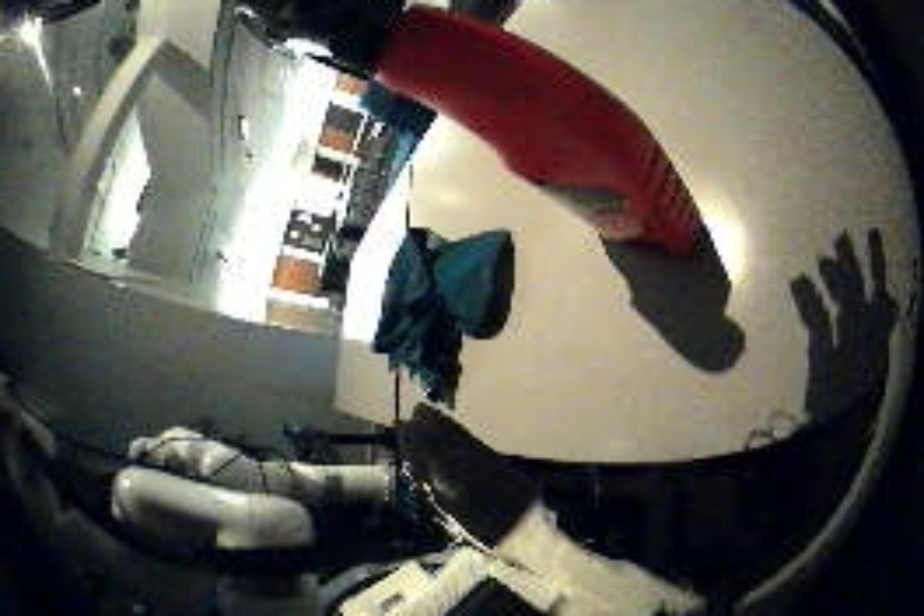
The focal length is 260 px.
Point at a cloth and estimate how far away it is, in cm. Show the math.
Pixel: (446, 292)
Edges: (426, 388), (461, 241)
Size in the image = √((461 - 426)² + (388 - 241)²) = 151 px
Real size ≈ 23.0 cm
Distance = focal length × real size / size in the image = 260 × 23.0 / 151 = 39.6 cm
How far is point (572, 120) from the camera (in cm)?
8.2
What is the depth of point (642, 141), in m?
0.083
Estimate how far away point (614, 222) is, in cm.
14.1
